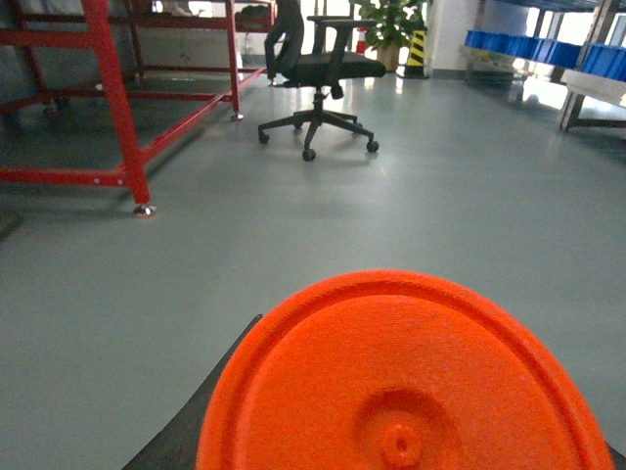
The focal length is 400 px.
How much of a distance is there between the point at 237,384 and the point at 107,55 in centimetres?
131.5

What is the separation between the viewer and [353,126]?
2071mm

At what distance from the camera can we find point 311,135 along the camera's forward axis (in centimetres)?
196.3

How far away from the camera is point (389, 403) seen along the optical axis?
0.078m

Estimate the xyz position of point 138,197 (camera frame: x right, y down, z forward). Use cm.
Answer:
(-62.7, -16.3, 136.2)

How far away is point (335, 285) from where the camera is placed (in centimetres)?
7.6

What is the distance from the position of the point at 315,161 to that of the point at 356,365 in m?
1.895

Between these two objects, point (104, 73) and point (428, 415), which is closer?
point (428, 415)

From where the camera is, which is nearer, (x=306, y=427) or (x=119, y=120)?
(x=306, y=427)

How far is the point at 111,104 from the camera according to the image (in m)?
1.193

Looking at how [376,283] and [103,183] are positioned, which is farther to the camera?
[103,183]

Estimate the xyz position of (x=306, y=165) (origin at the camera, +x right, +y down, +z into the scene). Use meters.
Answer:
(-0.062, -0.368, 1.854)

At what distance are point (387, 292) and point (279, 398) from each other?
30mm

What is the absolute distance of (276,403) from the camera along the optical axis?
78 mm

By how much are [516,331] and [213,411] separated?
2.40 inches

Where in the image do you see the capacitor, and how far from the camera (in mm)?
(405, 383), 79 mm

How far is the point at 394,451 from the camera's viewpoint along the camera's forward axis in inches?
2.85

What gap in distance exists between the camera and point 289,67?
1.800 metres
